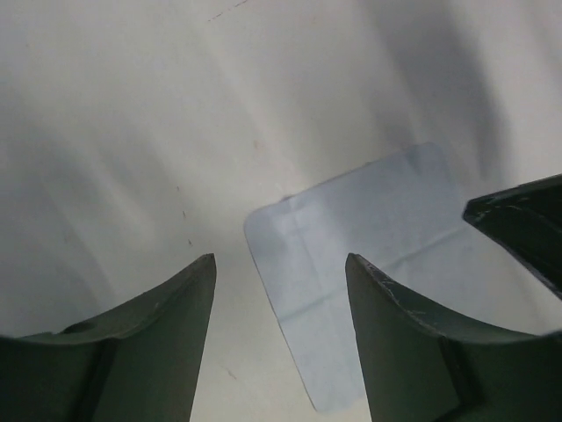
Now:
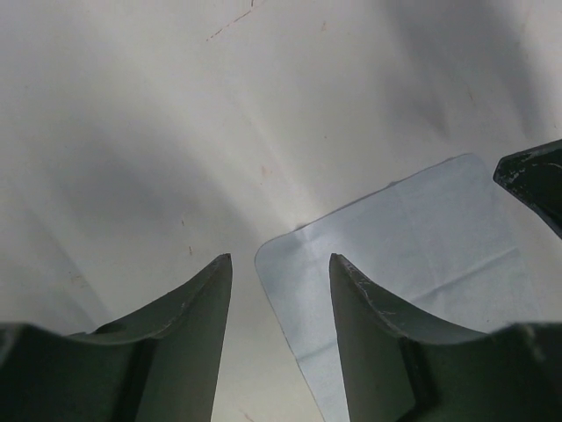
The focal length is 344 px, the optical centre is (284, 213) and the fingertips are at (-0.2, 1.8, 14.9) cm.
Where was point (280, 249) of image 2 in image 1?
[267, 217]
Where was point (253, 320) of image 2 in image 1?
[240, 282]
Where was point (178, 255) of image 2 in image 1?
[172, 219]
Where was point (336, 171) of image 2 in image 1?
[320, 150]
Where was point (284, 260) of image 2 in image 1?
[271, 227]
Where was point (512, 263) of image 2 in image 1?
[462, 238]
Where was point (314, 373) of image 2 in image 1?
[294, 333]
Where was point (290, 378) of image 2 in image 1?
[271, 338]
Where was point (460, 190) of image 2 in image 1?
[423, 173]
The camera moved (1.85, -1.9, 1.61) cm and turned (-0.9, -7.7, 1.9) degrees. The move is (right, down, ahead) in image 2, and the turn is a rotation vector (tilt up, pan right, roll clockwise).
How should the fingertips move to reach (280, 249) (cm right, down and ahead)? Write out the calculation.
Match in image 1: (267, 217)
Lens distortion: small
With the camera's turn undone = (267, 217) rotated by (0.9, 7.7, -1.9) degrees = (313, 211)
Parallax in y = 211 - 249 = -38 px
Pixels from centre = 211 - 213 = -2 px
Depth = (focal length * move down - pixels from centre * move ahead) / parallax = (344 * (-1.9) - (-2) * 1.61) / (-38) = (-653.6 - (-3.22)) / (-38) = -650.38 / (-38) = 17.1 cm
Right of the camera = (x - centre x) * depth / focal length = (280 - 284) * 17.1 / 344 = -0.2 cm
Down from the camera = (y - centre y) * depth / focal length = (249 - 213) * 17.1 / 344 = 1.8 cm
Offset = (right, down, depth) - fingertips = (-0.2, 1.8, 17.1) - (-0.2, 1.8, 14.9) = (0.0, 0.0, 2.2) cm
Between the fingers? maybe
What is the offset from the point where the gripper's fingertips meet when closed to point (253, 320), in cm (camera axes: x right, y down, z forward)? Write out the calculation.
Match in image 1: (240, 282)
Lens distortion: small
With the camera's turn undone = (240, 282) rotated by (0.9, 7.7, -1.9) degrees = (289, 277)
Parallax in y = 277 - 320 = -43 px
Pixels from centre = 277 - 213 = 64 px
Depth = (focal length * move down - pixels from centre * move ahead) / parallax = (344 * (-1.9) - 64 * 1.61) / (-43) = (-653.6 - 103.04) / (-43) = -756.64 / (-43) = 17.6 cm
Right of the camera = (x - centre x) * depth / focal length = (253 - 284) * 17.6 / 344 = -1.6 cm
Down from the camera = (y - centre y) * depth / focal length = (320 - 213) * 17.6 / 344 = 5.5 cm
Offset = (right, down, depth) - fingertips = (-1.6, 5.5, 17.6) - (-0.2, 1.8, 14.9) = (-1.4, 3.7, 2.7) cm
Between the fingers? no
